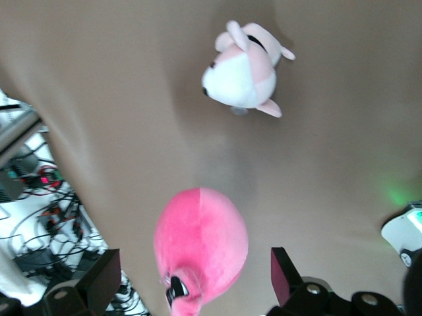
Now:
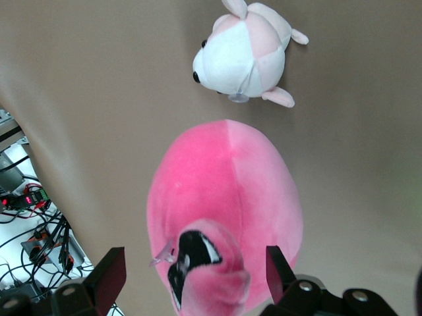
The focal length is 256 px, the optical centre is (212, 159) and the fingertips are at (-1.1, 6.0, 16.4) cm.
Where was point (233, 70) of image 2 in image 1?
[236, 91]
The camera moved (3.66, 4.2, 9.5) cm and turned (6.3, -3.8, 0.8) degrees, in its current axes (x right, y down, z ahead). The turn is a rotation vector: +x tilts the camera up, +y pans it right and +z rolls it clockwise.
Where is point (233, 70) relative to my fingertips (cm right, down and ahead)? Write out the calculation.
Match in image 1: (236, 91)
Lens distortion: small
Corrected for the turn = (236, 91) rotated by (-6.3, 3.8, -0.8) degrees = (252, 120)
Shift in y = 120 - 70 = 50 px
Pixels from centre = 120 - 159 = -39 px
Depth = (focal length · move down - pixels from centre · move ahead) / shift = (256 · 4.2 - (-39) · 9.5) / 50 = (1075.2 - (-370.5)) / 50 = 1445.7 / 50 = 28.9 cm
Right of the camera = (x - centre x) · depth / focal length = (233 - 212) · 28.9 / 256 = 2.4 cm
Down from the camera = (y - centre y) · depth / focal length = (70 - 159) · 28.9 / 256 = -10.0 cm
Offset = (right, down, depth) - fingertips = (2.4, -10.0, 28.9) - (-1.1, 6.0, 16.4) = (3.5, -16.0, 12.5) cm
Would closing now pinch that exact spot? no
